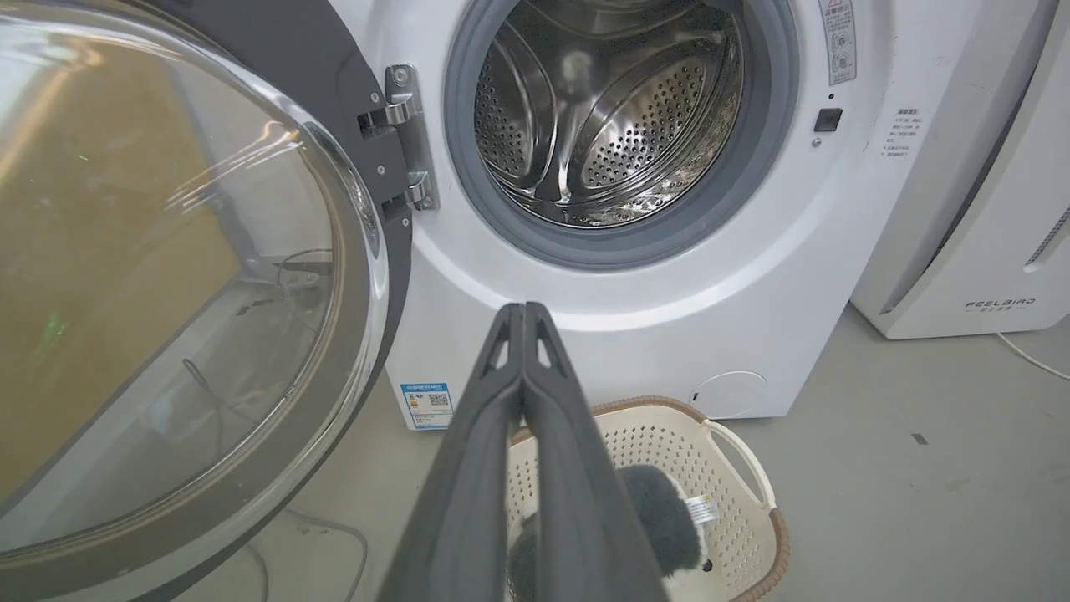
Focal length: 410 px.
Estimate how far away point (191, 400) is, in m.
0.271
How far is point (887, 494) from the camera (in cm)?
54.5
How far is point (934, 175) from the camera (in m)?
0.634
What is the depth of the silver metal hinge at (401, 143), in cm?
36.4
